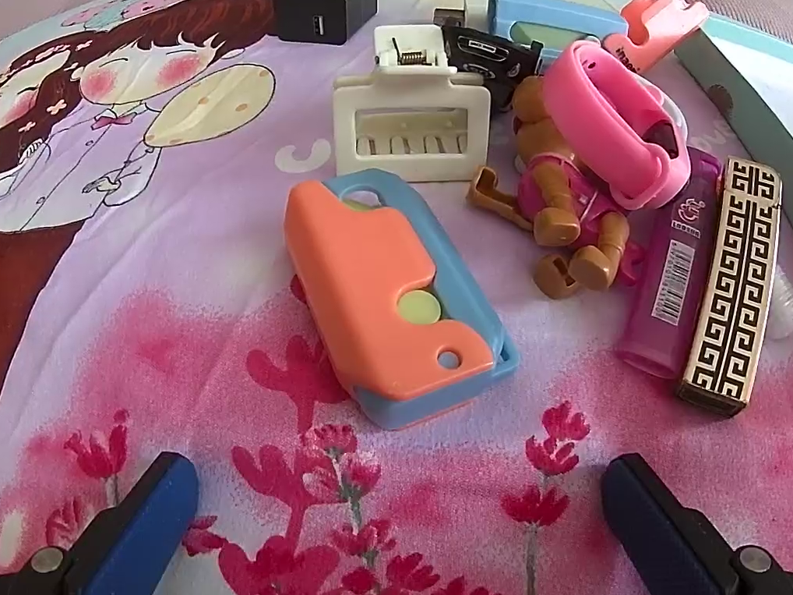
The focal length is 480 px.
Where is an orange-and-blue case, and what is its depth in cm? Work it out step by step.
Pixel: (358, 261)
Edges: (319, 332), (454, 248)
Size in the image = √((454 - 319)² + (332 - 248)²) = 159 px
True size ≈ 4.0 cm
Depth = focal length · true size / size in the image = 480 · 4.0 / 159 = 12.1 cm
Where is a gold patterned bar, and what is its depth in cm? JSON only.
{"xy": [717, 381], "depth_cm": 10.2}
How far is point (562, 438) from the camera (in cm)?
10.8
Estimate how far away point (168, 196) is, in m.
0.155
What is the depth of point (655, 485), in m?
0.086
